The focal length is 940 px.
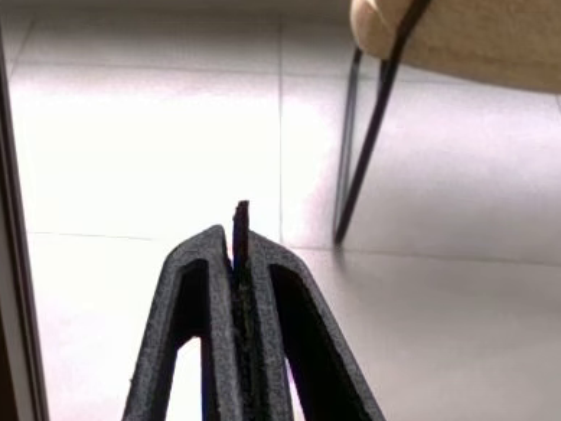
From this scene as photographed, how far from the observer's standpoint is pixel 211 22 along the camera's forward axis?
236.9 cm

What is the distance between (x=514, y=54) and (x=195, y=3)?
1.092m

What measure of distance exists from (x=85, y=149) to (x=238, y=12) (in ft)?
2.224

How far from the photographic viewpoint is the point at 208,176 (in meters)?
1.886

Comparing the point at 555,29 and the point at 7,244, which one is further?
the point at 555,29

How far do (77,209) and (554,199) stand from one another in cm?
92.2

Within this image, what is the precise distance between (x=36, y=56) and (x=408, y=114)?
2.791 ft

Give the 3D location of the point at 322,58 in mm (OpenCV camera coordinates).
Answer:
(90, -346, 2285)

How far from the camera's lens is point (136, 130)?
6.531ft

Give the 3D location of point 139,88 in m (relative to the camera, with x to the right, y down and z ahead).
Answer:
(-0.316, -0.264, 2.112)

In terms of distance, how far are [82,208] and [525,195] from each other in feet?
2.824

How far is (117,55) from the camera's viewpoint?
221.4 centimetres

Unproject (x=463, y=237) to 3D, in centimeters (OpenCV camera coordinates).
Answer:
(33.2, 5.6, 180.9)

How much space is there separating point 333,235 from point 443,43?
1.361ft

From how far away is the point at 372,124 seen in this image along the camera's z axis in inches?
63.88

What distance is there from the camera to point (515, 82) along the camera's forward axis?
155.6cm

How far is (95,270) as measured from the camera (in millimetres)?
1645

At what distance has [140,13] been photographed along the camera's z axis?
7.811 ft

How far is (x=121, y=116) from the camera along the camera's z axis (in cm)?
202.5
